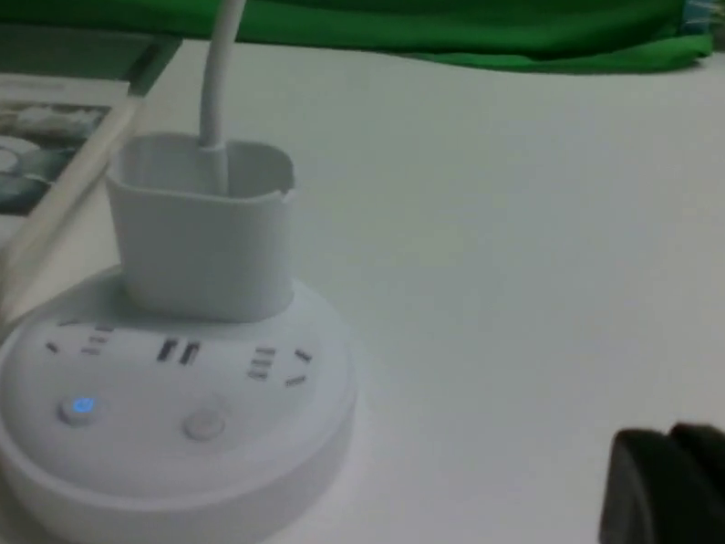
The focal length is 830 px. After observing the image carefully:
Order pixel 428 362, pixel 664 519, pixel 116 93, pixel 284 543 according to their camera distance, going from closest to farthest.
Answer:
1. pixel 664 519
2. pixel 284 543
3. pixel 428 362
4. pixel 116 93

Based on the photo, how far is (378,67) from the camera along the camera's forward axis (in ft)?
1.988

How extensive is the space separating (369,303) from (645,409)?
0.128 m

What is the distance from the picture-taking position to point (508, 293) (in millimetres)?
394

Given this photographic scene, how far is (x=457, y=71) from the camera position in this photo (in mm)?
604

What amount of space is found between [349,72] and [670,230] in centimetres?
26.3

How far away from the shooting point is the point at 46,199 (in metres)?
0.377

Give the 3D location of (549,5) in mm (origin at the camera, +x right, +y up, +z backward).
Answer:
(137, 195, -608)

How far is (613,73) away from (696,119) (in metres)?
0.081

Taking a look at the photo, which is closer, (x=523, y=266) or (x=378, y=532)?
(x=378, y=532)

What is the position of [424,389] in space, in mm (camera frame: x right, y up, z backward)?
(25, -48, -339)

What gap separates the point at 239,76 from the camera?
0.585 m

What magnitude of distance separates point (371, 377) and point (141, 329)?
95 mm

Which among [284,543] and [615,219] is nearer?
[284,543]

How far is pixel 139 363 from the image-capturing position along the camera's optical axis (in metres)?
0.304

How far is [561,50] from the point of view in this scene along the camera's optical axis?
0.620 metres

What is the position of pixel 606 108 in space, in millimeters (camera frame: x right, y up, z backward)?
(166, 111, -563)

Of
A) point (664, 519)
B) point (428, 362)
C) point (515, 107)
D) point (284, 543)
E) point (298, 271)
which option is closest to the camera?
point (664, 519)

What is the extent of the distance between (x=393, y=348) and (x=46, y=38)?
42.1 centimetres

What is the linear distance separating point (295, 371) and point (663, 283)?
0.201 metres

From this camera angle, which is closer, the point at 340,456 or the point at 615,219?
the point at 340,456

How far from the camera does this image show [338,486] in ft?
0.980

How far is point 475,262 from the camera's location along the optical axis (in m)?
0.413
